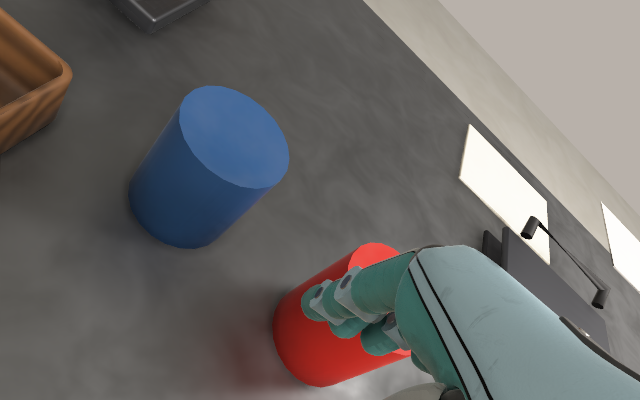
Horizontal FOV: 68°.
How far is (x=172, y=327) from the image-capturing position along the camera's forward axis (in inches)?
12.31

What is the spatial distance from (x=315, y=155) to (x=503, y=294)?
15.65 inches

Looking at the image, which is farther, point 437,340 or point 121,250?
point 121,250

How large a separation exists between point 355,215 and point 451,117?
0.36 m

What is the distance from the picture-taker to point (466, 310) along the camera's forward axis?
0.343 ft

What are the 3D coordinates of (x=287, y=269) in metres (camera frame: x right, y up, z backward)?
(-0.027, -0.058, -0.397)

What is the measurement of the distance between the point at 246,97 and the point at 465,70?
3.17 meters

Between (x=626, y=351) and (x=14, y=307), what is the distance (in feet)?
2.68

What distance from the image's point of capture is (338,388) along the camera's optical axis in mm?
370

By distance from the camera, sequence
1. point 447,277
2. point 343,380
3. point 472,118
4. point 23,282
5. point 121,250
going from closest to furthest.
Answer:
point 447,277
point 23,282
point 121,250
point 343,380
point 472,118

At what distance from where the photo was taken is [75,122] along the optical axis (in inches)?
13.51

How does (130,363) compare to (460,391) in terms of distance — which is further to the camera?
(130,363)

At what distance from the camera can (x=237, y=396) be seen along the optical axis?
1.039 feet

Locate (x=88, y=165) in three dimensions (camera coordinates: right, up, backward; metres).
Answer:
(-0.162, 0.024, -0.333)

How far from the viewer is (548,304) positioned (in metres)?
0.57

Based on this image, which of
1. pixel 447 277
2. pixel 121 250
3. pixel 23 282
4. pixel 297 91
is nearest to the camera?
pixel 447 277

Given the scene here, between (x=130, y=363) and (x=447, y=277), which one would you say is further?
(x=130, y=363)

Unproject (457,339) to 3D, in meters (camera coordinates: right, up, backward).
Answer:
(0.029, -0.029, -0.100)

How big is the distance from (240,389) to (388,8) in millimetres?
2938

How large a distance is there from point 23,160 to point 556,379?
329 mm

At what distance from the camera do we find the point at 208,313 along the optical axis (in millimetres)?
333

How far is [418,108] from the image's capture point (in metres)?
0.70

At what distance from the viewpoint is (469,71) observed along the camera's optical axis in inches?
128.25
